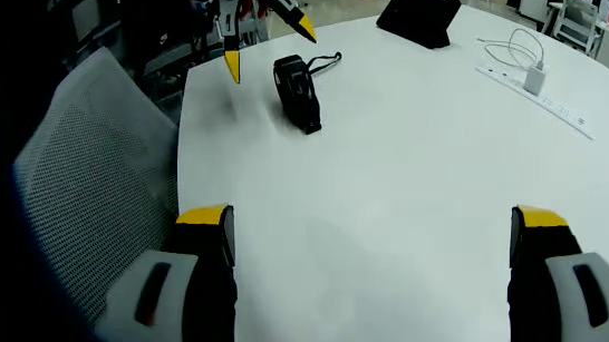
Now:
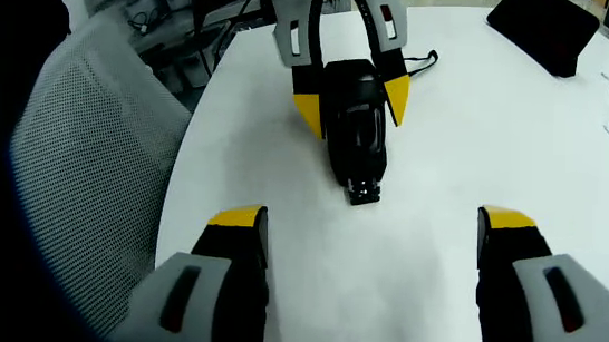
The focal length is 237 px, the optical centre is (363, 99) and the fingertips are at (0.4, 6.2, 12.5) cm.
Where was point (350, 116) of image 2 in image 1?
[294, 77]
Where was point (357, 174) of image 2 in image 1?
[305, 120]
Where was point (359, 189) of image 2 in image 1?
[309, 129]
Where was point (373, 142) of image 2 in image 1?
[308, 92]
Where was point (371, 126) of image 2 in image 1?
[306, 82]
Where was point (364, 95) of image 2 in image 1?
[298, 67]
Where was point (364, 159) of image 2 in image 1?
[306, 105]
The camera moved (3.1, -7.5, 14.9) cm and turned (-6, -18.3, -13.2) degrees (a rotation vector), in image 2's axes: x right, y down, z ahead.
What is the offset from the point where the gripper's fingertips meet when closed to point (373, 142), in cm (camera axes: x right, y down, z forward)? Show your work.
Match in image 1: (308, 92)
Lens distortion: small
Corrected for the turn = (308, 92) rotated by (6, 18.3, 13.2) degrees = (390, 64)
Shift in y = 64 - 142 = -78 px
Pixels from centre = 64 - 99 = -35 px
Depth = (focal length * move down - pixels from centre * move ahead) / shift = (237 * (-7.5) - (-35) * 14.9) / (-78) = (-1777.5 - (-521.5)) / (-78) = -1256 / (-78) = 16.1 cm
Right of the camera = (x - centre x) * depth / focal length = (373 - 363) * 16.1 / 237 = 0.7 cm
Down from the camera = (y - centre y) * depth / focal length = (142 - 99) * 16.1 / 237 = 2.9 cm
Offset = (right, down, depth) - fingertips = (0.7, 2.9, 16.1) - (0.4, 6.2, 12.5) = (0.3, -3.3, 3.6) cm
Between the fingers? no
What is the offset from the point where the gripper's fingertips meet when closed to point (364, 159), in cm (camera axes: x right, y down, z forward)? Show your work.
Match in image 1: (306, 105)
Lens distortion: small
Corrected for the turn = (306, 105) rotated by (6, 18.3, 13.2) degrees = (385, 76)
Shift in y = 76 - 159 = -83 px
Pixels from centre = 76 - 99 = -23 px
Depth = (focal length * move down - pixels from centre * move ahead) / shift = (237 * (-7.5) - (-23) * 14.9) / (-83) = (-1777.5 - (-342.7)) / (-83) = -1434.8 / (-83) = 17.3 cm
Right of the camera = (x - centre x) * depth / focal length = (364 - 363) * 17.3 / 237 = 0.1 cm
Down from the camera = (y - centre y) * depth / focal length = (159 - 99) * 17.3 / 237 = 4.4 cm
Offset = (right, down, depth) - fingertips = (0.1, 4.4, 17.3) - (0.4, 6.2, 12.5) = (-0.3, -1.8, 4.8) cm
Between the fingers? no
